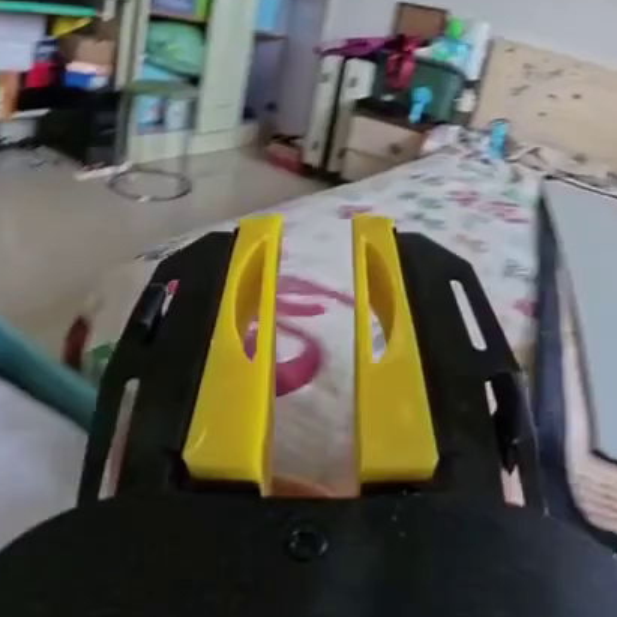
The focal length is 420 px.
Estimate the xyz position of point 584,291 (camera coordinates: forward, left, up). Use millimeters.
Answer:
(657, -486, 7)

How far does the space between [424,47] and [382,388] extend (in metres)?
2.821

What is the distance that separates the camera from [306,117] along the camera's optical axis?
315.4cm

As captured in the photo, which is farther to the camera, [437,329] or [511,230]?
[511,230]

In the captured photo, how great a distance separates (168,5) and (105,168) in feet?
3.629

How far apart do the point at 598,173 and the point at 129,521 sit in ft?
8.646

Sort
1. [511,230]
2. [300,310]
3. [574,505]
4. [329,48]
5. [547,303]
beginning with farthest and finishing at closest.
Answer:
1. [329,48]
2. [511,230]
3. [547,303]
4. [300,310]
5. [574,505]

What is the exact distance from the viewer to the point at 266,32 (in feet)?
9.262

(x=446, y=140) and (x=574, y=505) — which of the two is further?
(x=446, y=140)

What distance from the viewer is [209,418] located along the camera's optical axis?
7.4 centimetres

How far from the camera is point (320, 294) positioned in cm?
53.7

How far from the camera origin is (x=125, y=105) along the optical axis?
212.5 centimetres

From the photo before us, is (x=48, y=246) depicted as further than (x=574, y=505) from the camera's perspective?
Yes

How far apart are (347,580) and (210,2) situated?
3049 millimetres

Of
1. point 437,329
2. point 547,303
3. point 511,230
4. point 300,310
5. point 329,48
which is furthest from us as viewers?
point 329,48

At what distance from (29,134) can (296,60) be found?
2.134 m

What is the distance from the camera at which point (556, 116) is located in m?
2.241

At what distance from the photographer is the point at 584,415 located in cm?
39.8

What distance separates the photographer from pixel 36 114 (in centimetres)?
205.8

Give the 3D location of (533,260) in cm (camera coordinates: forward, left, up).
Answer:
(75.7, -44.1, 7.8)

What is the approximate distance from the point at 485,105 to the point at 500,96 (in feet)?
0.395

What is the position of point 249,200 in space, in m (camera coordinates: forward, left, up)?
(2.355, 0.341, 0.612)

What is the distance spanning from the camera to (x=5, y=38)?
161.5 cm
